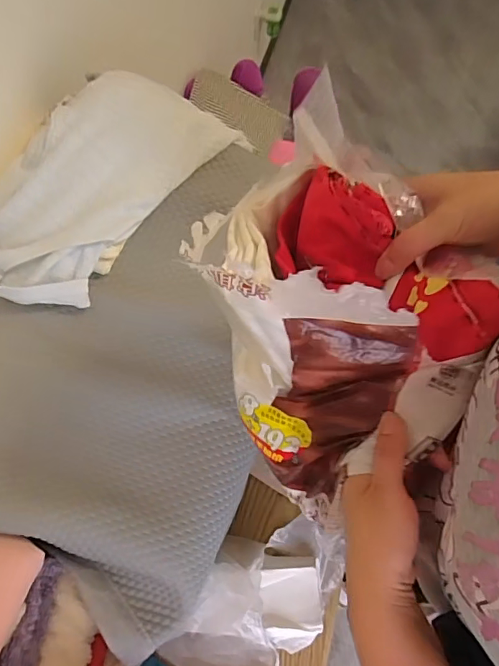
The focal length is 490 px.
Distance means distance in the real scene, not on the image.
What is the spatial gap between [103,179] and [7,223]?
4.93 inches

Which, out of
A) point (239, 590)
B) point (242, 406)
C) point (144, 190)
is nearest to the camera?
point (242, 406)

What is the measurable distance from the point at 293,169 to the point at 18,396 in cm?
37.1

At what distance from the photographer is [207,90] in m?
1.314

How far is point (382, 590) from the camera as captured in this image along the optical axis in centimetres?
30.5

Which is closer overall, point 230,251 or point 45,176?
point 230,251

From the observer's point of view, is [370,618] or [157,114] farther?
[157,114]

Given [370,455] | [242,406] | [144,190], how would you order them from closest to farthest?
[370,455] < [242,406] < [144,190]

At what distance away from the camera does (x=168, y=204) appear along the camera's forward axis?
2.093 feet

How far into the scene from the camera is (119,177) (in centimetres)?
59.8

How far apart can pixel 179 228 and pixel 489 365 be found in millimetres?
443

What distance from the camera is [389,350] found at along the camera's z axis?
330 millimetres

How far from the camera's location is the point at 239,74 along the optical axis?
1.401 m

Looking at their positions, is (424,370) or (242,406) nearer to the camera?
(424,370)

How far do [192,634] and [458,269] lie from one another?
49.7cm

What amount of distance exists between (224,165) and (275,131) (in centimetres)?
87.3

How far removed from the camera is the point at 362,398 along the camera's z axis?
35.1cm

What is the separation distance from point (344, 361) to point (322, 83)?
0.196 metres

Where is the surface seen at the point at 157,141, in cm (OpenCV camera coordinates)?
(-11.7, -23.9, 63.6)

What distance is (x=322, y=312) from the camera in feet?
1.045

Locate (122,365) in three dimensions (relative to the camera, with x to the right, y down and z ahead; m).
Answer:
(-0.151, 0.039, 0.570)

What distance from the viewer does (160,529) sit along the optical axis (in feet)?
1.644

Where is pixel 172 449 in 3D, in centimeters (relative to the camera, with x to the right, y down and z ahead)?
(-8.8, 13.4, 54.8)
